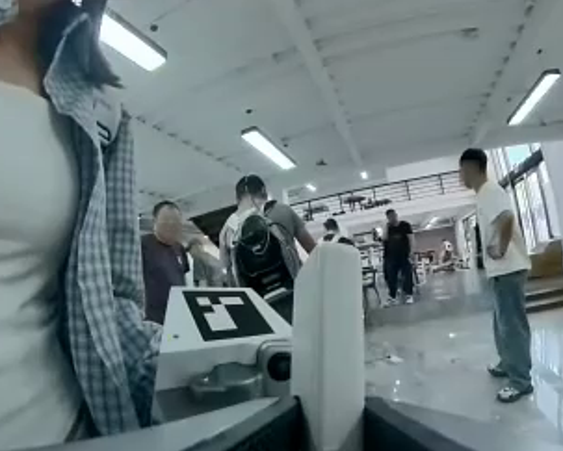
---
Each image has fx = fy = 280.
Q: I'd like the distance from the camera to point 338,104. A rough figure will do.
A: 3.0m
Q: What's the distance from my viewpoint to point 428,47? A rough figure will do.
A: 2.3m
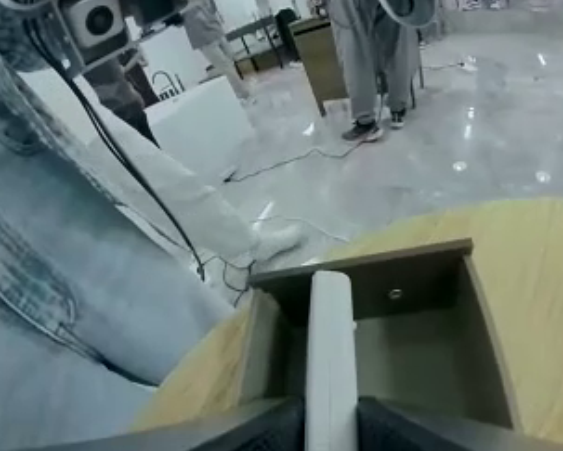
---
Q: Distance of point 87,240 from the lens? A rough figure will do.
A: 0.3m
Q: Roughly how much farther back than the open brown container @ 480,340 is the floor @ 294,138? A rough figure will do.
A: 2.3m
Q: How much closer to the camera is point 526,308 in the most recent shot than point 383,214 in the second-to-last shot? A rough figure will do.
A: 4.6m
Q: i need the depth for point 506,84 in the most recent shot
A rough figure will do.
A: 1.8m
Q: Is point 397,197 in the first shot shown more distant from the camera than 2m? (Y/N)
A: Y
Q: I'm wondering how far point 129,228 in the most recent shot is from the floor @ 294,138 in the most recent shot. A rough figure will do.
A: 2.2m
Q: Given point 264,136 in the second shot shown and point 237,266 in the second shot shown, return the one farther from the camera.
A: Point 264,136 in the second shot shown
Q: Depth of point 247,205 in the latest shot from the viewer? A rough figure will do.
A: 1.9m
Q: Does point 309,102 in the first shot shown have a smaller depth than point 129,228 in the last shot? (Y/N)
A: N
